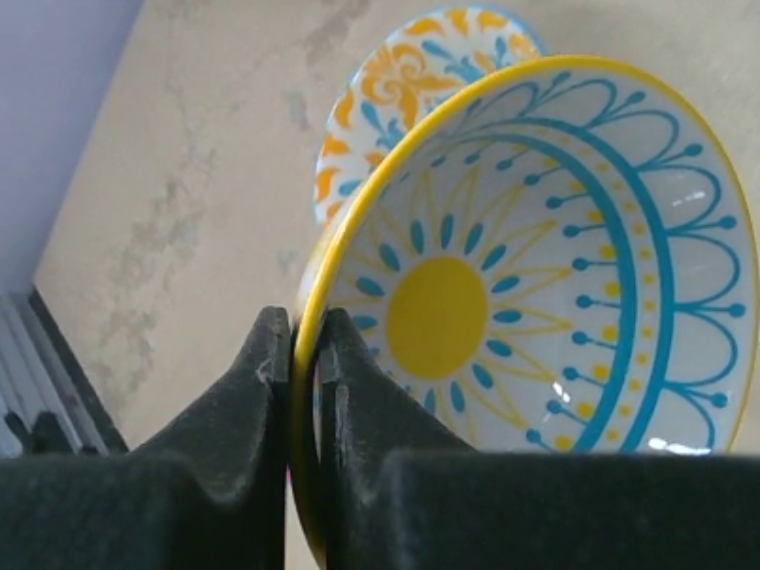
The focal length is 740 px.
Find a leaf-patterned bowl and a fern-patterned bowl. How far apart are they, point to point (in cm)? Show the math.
Leaf-patterned bowl: pixel (447, 48), depth ≈ 31.1 cm
Fern-patterned bowl: pixel (540, 261), depth ≈ 17.5 cm
Offset across the image ≈ 8.6 cm
Depth offset = 31.1 - 17.5 = 13.6 cm
Total distance = √(offset across the image² + depth offset²) = √(8.6² + 13.6²) = 16.1 cm
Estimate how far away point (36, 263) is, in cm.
74.1
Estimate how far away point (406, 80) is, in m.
0.329
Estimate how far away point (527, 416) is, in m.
0.175
